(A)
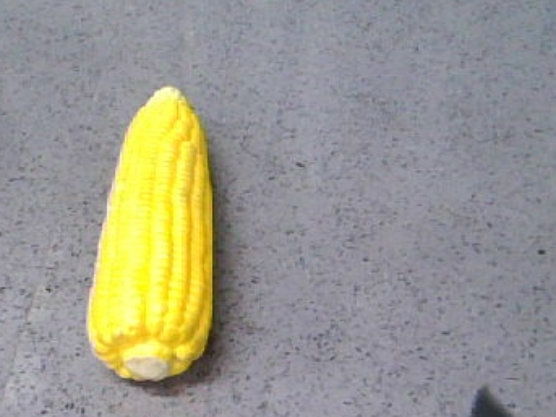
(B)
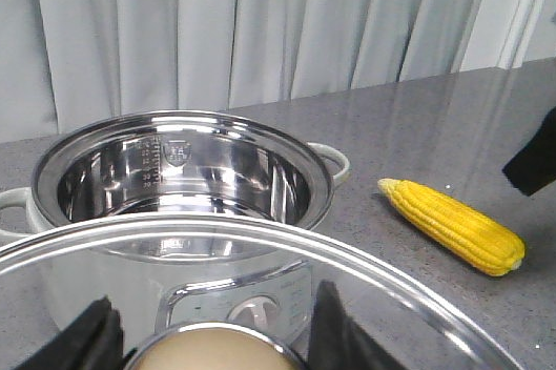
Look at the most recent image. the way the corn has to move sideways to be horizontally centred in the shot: left.
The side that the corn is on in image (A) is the left.
